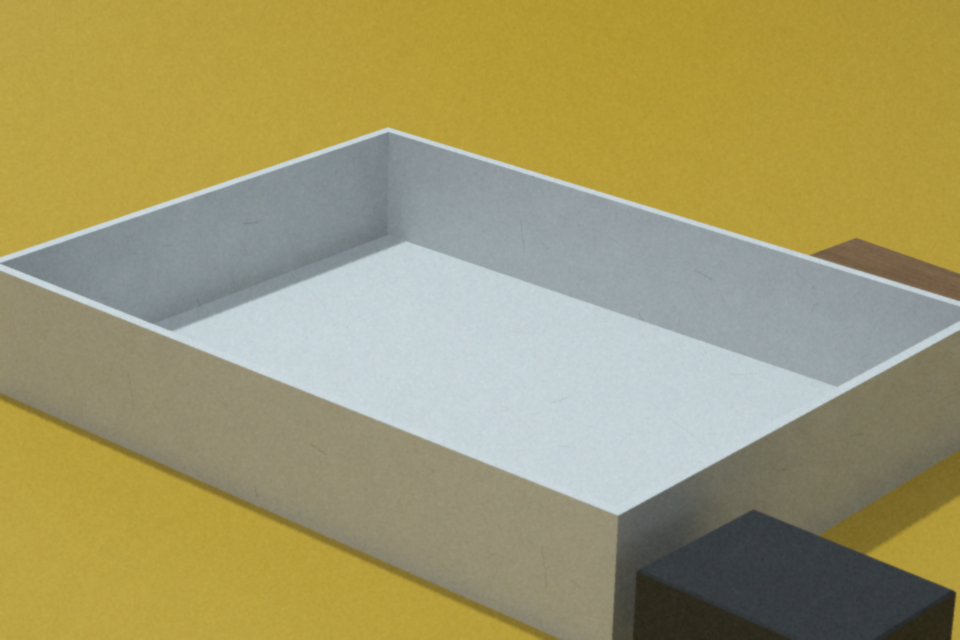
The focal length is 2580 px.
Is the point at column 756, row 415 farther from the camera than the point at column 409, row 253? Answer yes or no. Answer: no
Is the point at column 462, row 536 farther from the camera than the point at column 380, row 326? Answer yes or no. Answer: no
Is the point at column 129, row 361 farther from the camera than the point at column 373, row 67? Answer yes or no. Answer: no
